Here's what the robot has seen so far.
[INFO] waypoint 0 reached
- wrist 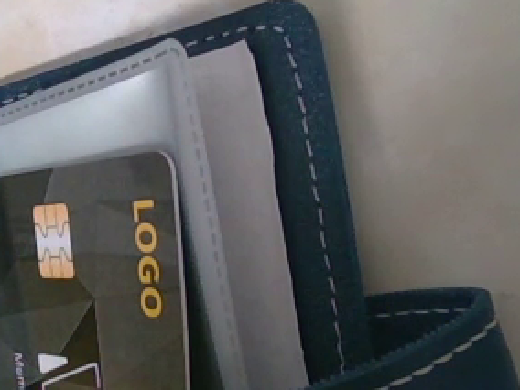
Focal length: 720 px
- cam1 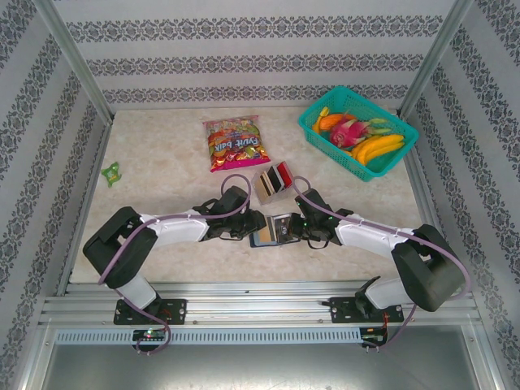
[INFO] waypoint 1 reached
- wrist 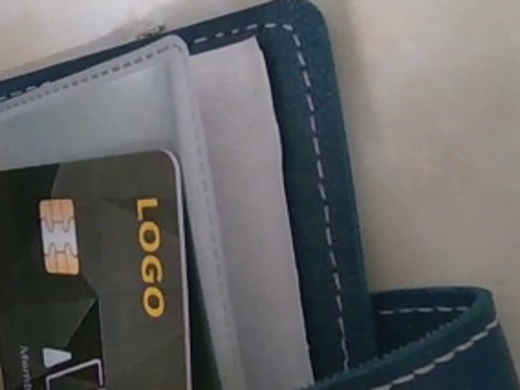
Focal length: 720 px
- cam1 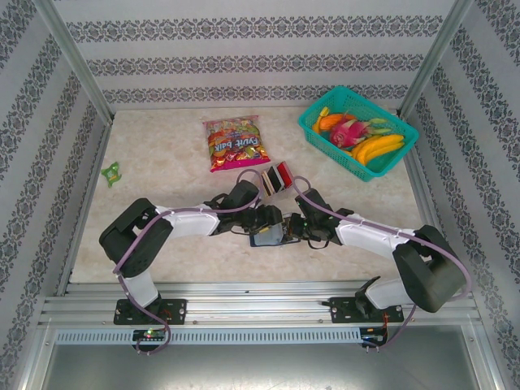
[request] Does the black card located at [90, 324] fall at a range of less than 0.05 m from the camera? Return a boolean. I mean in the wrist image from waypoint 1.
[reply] False
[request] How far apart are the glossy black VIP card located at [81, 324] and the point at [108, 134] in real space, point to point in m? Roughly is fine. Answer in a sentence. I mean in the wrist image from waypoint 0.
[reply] Between the glossy black VIP card located at [81, 324] and the point at [108, 134], the distance is 0.03 m.
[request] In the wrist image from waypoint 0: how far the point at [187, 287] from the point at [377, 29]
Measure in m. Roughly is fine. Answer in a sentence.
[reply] Measured in 3D, the distance from the point at [187, 287] to the point at [377, 29] is 0.04 m.
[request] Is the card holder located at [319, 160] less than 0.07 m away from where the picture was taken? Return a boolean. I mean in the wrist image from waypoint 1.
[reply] False
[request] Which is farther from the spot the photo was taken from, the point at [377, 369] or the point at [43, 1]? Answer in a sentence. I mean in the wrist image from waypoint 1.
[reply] Between the point at [43, 1] and the point at [377, 369], the one that lies farther from the camera is the point at [43, 1].
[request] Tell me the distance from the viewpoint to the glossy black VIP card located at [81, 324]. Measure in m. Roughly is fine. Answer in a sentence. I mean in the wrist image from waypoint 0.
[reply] The distance between the lens and the glossy black VIP card located at [81, 324] is 0.10 m.
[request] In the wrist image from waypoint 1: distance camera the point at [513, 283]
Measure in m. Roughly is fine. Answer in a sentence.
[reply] The picture puts the point at [513, 283] at a depth of 0.10 m.
